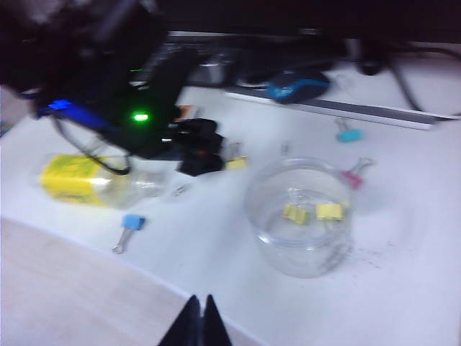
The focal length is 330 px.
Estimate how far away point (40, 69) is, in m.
0.233
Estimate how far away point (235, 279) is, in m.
0.332
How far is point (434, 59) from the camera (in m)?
0.484
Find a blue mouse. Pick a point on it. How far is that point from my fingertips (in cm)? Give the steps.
Where the fingertips would meet: pixel (204, 299), depth: about 9.6 cm
Blue mouse: pixel (290, 86), depth: about 45.6 cm
Forward = object depth - fingertip depth = 45.6 - 9.6 = 36.0 cm
Right of the fingertips: about 8.7 cm
Down from the fingertips: about -15.5 cm
Distance = sqrt(forward^2 + right^2 + down^2) = sqrt(36.0^2 + 8.7^2 + (-15.5)^2) = 40.1 cm
